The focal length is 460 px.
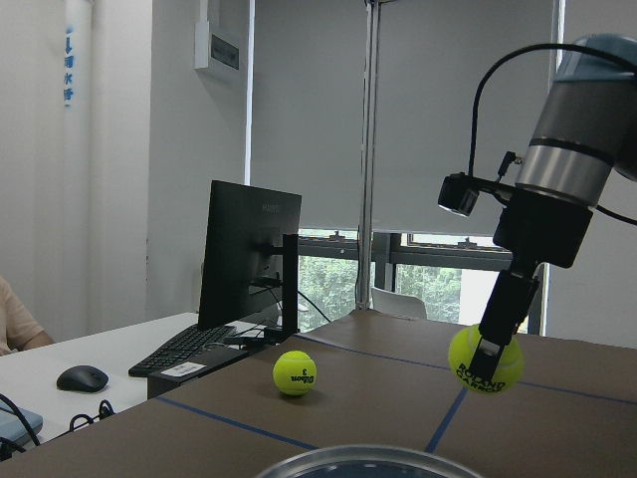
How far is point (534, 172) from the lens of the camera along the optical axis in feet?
1.37

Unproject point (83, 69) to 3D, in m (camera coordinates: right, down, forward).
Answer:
(-1.158, -0.845, 2.266)

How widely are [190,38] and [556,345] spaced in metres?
2.23

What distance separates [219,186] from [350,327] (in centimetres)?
48.6

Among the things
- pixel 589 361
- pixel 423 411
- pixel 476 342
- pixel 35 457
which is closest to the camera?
pixel 476 342

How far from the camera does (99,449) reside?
544 millimetres

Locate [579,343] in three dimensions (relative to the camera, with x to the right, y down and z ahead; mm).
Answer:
(629, 246, 1111)

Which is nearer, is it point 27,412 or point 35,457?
point 35,457

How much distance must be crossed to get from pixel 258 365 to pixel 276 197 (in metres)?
0.51

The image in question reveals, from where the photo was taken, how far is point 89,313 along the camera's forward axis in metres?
2.40

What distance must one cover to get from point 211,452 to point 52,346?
2.974 ft

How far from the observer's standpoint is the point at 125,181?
7.439 ft

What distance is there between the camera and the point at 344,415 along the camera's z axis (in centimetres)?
66.3

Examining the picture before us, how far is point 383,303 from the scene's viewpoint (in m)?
2.10

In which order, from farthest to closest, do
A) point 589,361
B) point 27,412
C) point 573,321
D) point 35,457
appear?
point 573,321, point 589,361, point 27,412, point 35,457

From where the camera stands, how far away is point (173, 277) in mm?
2397

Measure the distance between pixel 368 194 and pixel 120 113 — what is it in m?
1.51

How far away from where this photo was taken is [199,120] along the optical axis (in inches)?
98.69

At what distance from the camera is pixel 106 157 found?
230.9cm

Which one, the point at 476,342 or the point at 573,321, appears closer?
the point at 476,342

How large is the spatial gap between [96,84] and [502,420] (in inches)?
94.23

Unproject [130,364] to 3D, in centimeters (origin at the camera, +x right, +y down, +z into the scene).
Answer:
(-45.7, 30.2, 112.6)
